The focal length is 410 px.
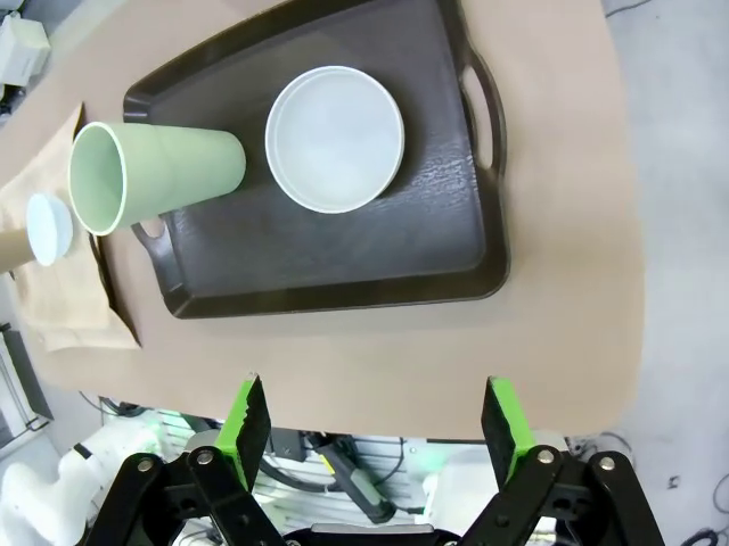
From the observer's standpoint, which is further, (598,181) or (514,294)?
(514,294)

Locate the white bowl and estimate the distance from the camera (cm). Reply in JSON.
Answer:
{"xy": [335, 139], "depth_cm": 34.5}

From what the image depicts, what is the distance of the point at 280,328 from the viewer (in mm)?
441

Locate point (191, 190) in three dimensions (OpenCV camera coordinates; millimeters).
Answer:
(-151, -77, 323)

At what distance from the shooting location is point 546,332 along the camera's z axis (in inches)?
13.54

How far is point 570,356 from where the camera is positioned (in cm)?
34.1

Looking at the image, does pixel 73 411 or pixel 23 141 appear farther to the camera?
pixel 73 411

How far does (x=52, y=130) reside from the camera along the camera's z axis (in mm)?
504

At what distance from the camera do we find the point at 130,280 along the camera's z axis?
51.5cm

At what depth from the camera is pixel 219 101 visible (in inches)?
15.01

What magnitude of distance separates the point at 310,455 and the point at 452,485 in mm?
274

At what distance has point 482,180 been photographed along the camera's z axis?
31.7cm

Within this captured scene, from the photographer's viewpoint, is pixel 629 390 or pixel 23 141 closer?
pixel 629 390

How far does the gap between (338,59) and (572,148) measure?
0.213m

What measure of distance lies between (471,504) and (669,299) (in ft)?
3.144

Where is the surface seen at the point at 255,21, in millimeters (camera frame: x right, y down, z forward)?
(-105, -240, 319)

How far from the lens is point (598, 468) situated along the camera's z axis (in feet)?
0.286

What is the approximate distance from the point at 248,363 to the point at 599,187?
414mm
